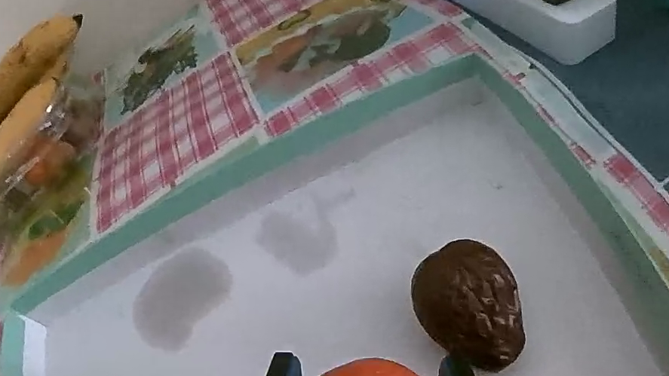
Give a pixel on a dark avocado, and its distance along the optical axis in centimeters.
(470, 303), 14.3 cm
